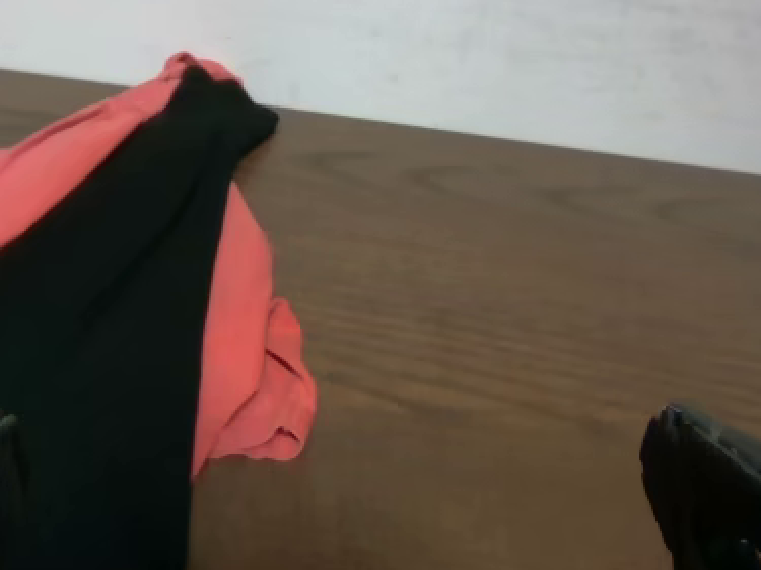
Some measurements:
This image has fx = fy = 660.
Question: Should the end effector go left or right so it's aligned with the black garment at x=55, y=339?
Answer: Left.

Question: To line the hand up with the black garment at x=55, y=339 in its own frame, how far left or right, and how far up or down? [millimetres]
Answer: Left: 129 mm, down: 115 mm.

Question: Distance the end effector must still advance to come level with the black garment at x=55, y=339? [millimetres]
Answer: 174 mm.

